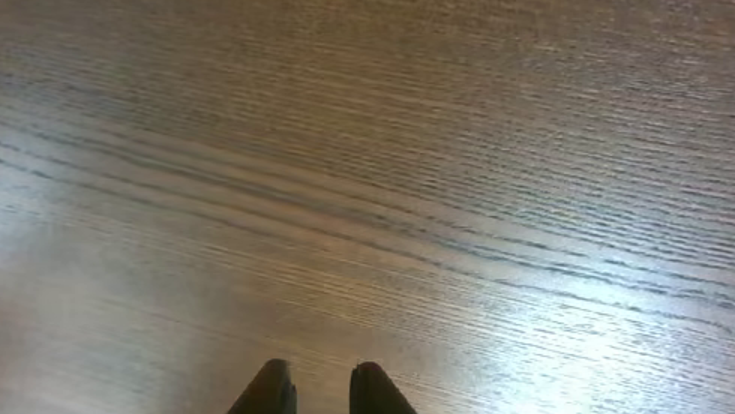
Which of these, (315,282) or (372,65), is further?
(315,282)

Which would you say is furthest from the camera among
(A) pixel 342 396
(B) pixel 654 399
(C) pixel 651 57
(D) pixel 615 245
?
(A) pixel 342 396

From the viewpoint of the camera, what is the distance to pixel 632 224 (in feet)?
0.626

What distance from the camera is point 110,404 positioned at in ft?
0.966

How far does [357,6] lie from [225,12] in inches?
1.97

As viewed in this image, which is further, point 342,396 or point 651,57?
point 342,396

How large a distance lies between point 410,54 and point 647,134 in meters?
0.086

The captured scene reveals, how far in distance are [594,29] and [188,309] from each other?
0.711ft

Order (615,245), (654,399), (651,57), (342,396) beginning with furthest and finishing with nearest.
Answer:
1. (342,396)
2. (654,399)
3. (615,245)
4. (651,57)

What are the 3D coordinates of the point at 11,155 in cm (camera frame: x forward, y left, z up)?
(22.2, 17.5, 2.6)

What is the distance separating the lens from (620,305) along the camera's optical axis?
8.14 inches

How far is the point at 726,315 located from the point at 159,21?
249 millimetres

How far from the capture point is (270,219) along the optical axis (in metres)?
0.214

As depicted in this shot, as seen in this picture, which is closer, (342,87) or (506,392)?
(342,87)

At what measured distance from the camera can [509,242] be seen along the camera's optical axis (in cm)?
20.1

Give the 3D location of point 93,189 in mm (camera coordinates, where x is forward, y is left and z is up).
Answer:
(223, 132, 8)

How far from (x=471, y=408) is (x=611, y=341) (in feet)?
0.240

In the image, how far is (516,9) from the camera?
6.48 inches

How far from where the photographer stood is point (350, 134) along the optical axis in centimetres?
19.1

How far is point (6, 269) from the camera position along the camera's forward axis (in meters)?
0.257

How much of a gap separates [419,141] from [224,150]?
82 millimetres

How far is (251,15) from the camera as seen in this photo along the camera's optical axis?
0.580 ft

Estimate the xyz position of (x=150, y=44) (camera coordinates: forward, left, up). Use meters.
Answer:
(0.187, 0.087, 0.065)
